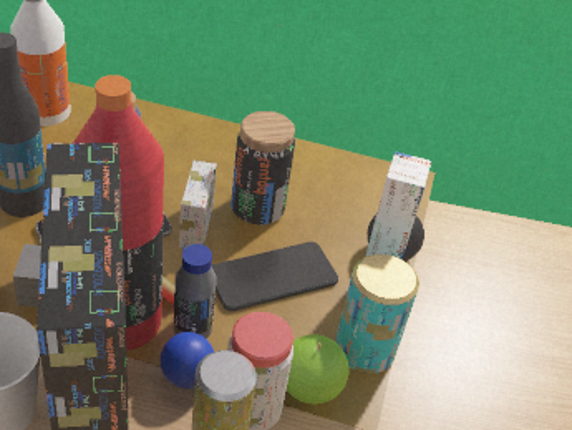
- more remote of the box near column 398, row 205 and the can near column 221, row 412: box
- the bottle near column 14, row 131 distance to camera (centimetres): 92.8
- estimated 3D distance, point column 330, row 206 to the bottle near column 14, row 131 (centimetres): 40.3
